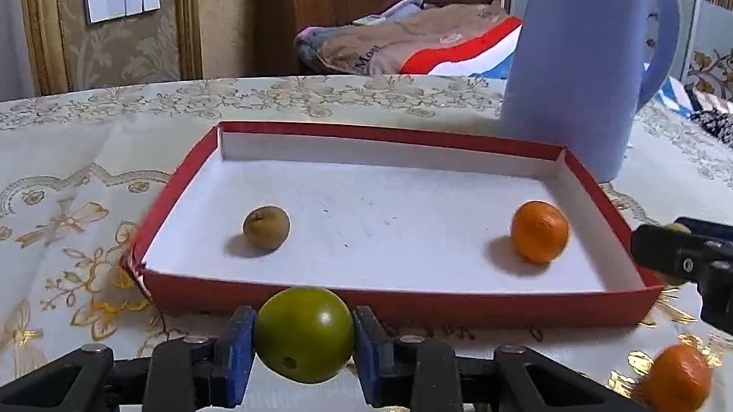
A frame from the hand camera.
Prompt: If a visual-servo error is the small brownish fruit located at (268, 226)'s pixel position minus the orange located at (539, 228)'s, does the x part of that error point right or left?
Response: left

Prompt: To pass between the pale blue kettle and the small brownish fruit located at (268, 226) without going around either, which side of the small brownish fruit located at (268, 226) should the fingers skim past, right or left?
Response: right

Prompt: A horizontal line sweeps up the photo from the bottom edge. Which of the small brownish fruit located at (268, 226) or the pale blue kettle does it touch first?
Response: the small brownish fruit

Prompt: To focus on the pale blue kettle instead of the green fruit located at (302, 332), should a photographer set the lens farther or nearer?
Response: farther

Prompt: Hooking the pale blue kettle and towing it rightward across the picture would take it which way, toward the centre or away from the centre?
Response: away from the centre

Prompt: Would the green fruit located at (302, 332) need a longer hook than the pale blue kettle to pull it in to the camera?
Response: no

